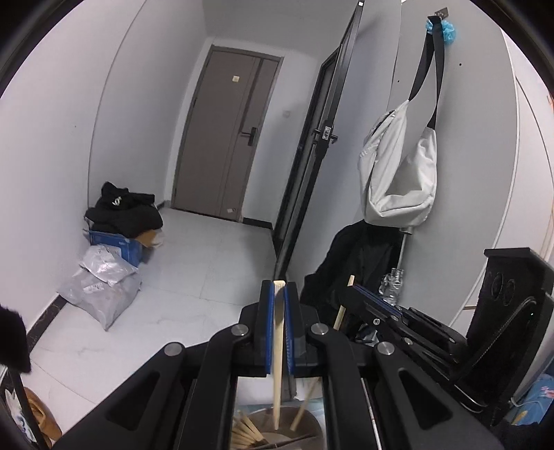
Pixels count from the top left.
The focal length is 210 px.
Operator: In three-dimensional space, how far apart are the spot at (311, 73) and the white bag at (398, 173)?
Robot: 224 cm
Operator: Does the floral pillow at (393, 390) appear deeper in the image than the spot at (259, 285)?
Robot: Not visible
Operator: I'd like the distance from the camera to the spot at (337, 345).
Robot: 7 cm
Operator: How far does the camera sit from the spot at (441, 144)?
Robot: 36 cm
